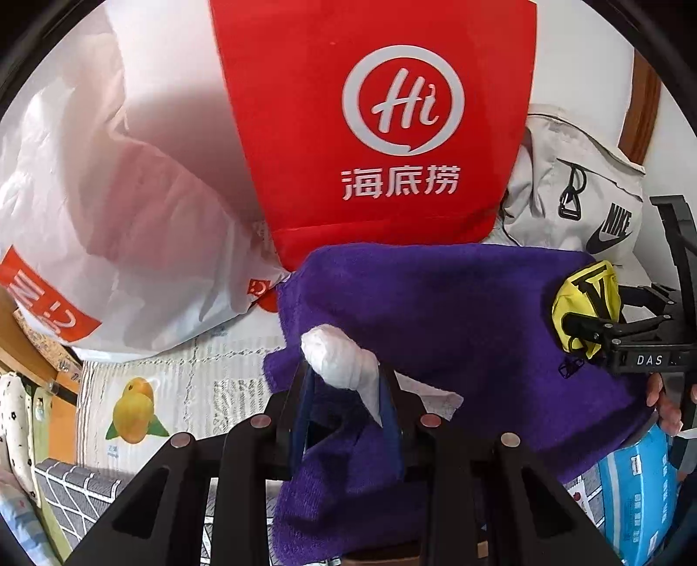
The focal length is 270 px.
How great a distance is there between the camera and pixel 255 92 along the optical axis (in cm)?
12.0

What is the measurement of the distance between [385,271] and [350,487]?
0.16m

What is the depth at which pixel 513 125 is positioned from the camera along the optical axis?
0.482 feet

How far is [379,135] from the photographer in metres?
0.15

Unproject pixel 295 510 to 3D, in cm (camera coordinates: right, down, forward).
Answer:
(-2.5, 10.7, 10.6)

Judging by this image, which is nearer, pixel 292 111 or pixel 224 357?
pixel 292 111

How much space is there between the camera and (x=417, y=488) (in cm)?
13.4

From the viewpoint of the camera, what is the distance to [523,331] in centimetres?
19.8

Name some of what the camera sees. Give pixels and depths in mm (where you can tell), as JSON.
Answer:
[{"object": "fruit-print cover", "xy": [135, 409], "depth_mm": 174}, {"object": "white plastic bag", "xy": [109, 217]}, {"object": "red paper bag", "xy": [383, 131], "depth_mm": 153}, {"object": "blue package", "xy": [636, 479]}, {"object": "purple towel", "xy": [435, 313], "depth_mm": 211}]

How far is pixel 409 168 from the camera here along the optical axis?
179 mm

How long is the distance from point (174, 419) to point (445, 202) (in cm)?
29.4

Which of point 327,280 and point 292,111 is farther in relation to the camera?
point 327,280

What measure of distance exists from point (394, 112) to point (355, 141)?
0.03 m

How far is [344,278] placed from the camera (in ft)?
0.69

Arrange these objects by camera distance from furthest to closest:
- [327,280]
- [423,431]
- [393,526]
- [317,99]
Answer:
1. [327,280]
2. [317,99]
3. [393,526]
4. [423,431]

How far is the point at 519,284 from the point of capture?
0.23 meters

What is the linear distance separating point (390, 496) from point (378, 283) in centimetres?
15.8

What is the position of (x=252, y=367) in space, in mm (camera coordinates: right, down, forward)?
(-73, 52, 203)
